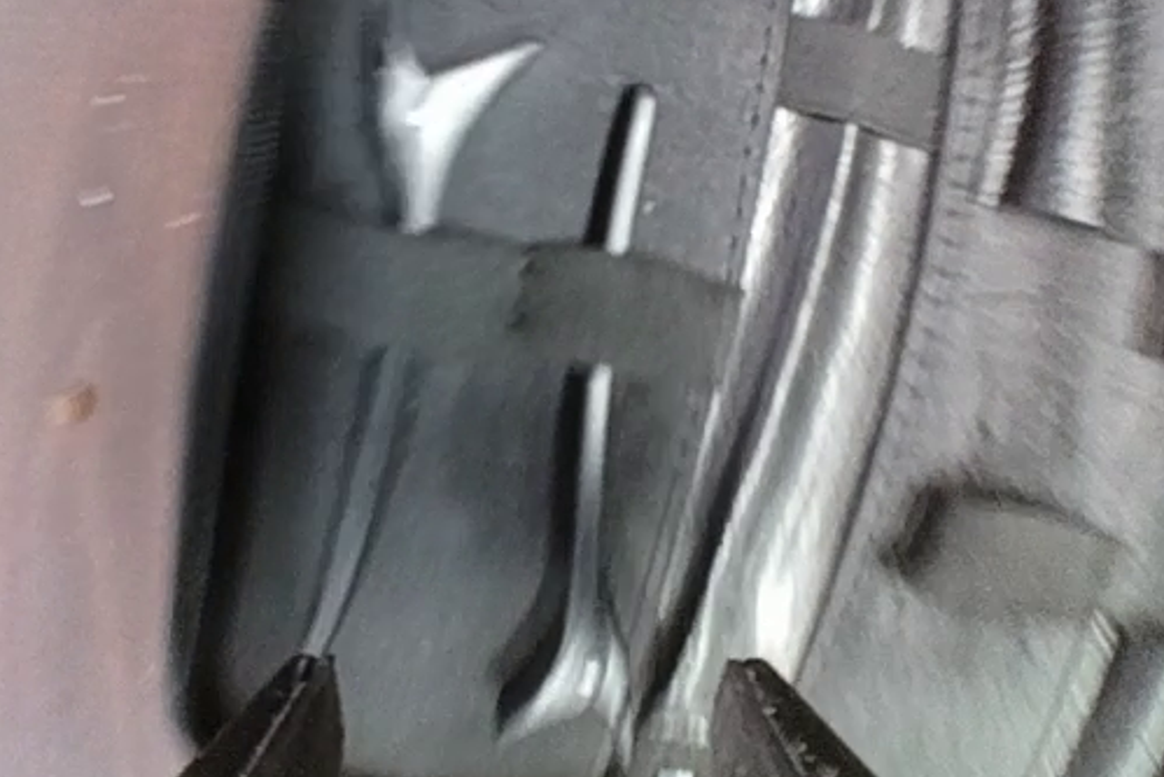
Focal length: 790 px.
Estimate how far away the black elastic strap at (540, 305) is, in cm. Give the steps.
True span ≈ 7.7 cm
Edge pixels: (269, 268), (727, 332)
Apparent span = sqrt((727 - 269)^2 + (332 - 268)^2) = 462 px
Distance from the camera = focal length * true span / apparent span = 790 * 7.7 / 462 = 13.2 cm
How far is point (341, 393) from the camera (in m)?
0.131
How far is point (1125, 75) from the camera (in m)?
0.103
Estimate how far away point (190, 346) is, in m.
0.159
